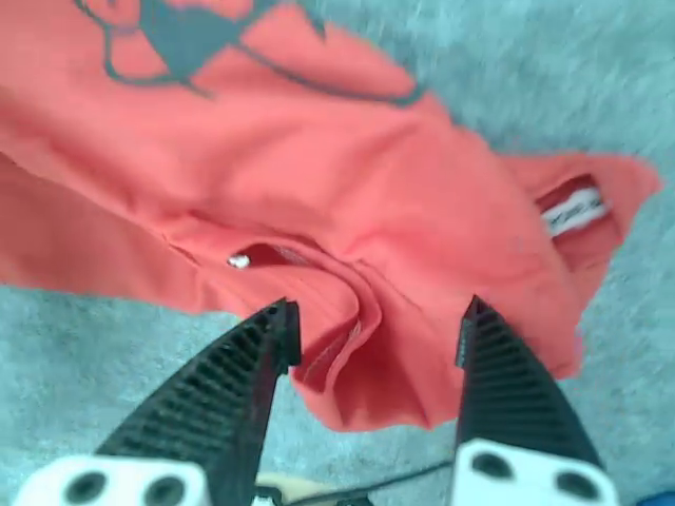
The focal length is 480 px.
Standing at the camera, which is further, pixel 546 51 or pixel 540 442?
pixel 546 51

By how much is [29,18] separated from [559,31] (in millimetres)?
184

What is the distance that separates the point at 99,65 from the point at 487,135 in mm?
144

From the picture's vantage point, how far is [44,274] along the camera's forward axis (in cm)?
21.8

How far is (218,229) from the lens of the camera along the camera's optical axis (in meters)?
0.18

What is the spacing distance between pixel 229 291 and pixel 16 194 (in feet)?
0.32

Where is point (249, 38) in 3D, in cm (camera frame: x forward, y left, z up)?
(16.7, 2.8, 7.2)

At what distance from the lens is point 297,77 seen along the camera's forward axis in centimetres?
16.7

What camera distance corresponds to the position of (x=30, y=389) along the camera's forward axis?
258mm

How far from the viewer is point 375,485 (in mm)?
278

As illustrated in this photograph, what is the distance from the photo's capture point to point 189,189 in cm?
17.8

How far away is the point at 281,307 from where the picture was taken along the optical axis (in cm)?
12.9

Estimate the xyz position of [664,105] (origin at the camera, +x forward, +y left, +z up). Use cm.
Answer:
(17.1, -11.9, 5.1)

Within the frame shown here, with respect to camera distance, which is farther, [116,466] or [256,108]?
[256,108]

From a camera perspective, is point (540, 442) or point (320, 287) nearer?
point (540, 442)

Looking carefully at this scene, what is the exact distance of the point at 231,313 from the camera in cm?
22.4

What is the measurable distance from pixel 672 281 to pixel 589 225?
6.2 centimetres

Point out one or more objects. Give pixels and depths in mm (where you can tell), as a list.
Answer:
- collar tag (574, 211): 175 mm
- red shirt (317, 179)
